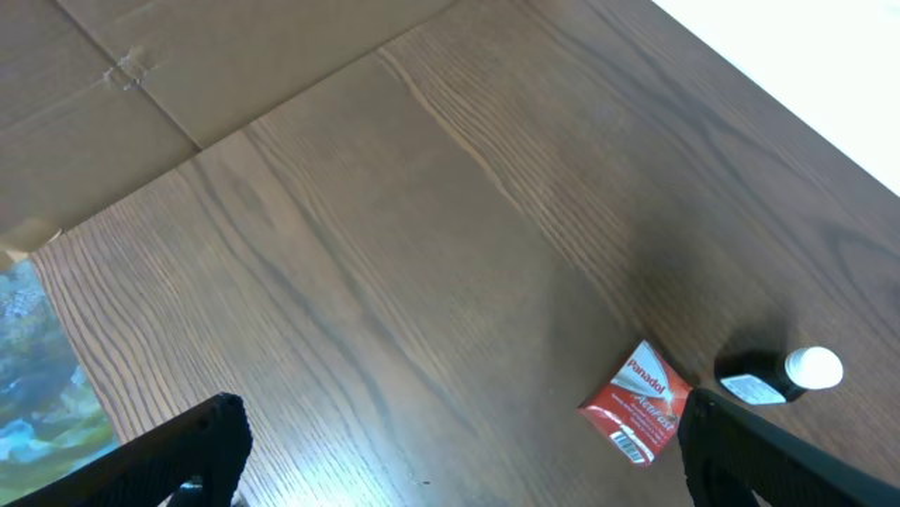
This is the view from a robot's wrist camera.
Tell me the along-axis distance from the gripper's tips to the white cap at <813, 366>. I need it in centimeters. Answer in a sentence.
The axial distance from the jaws to the white cap at <813, 366> is 19.7 cm.
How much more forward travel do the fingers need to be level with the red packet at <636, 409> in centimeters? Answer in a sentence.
Counting only the direction the gripper points, the red packet at <636, 409> is ahead of the jaw tips by 22.7 cm.
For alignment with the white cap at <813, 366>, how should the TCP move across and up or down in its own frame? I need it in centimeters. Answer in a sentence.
The alignment correction needed for the white cap at <813, 366> in the gripper's own frame is 27.0 cm to the right and 15.3 cm down.
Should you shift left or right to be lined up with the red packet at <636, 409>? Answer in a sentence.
Relative to the end effector, the red packet at <636, 409> falls on the right.
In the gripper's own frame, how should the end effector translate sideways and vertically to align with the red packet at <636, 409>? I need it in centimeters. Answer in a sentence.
Aligning the claw with the red packet at <636, 409> in the tool frame takes 16.0 cm to the right and 22.4 cm down.
